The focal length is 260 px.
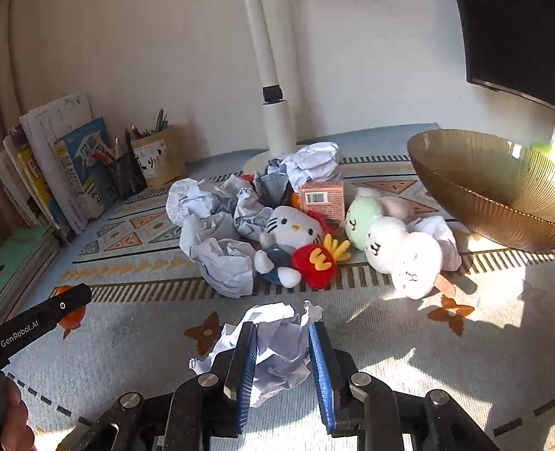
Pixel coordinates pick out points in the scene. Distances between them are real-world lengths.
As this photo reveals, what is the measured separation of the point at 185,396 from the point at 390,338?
5.92 inches

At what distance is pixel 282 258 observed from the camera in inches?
8.43

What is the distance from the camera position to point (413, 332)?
0.159 m

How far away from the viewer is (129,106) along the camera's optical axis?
0.482m

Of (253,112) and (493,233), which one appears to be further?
(253,112)

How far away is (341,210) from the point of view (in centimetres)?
23.5

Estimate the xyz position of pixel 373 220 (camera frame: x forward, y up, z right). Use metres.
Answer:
(0.207, 0.006, 0.080)

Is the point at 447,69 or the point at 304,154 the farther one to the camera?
the point at 447,69

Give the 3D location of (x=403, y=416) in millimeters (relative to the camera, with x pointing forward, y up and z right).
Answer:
(57, -57, 39)

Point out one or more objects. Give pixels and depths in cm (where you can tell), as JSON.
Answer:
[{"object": "small pink carton", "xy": [321, 198], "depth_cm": 23.5}, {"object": "red plush", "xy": [317, 262], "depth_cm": 20.4}, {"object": "ribbed amber bowl", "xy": [501, 192]}, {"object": "white cat plush", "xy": [288, 234], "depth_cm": 21.9}, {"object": "crumpled paper ball", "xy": [277, 352], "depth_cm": 11.6}]

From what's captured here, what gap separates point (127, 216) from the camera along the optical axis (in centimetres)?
43.7

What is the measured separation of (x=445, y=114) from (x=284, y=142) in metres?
0.339

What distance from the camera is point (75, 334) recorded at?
8.43 inches

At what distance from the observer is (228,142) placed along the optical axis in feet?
1.717

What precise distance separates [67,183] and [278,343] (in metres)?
0.548

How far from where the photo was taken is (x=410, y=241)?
0.557ft

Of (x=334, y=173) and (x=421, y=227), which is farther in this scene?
(x=334, y=173)

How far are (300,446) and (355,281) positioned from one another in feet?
0.461
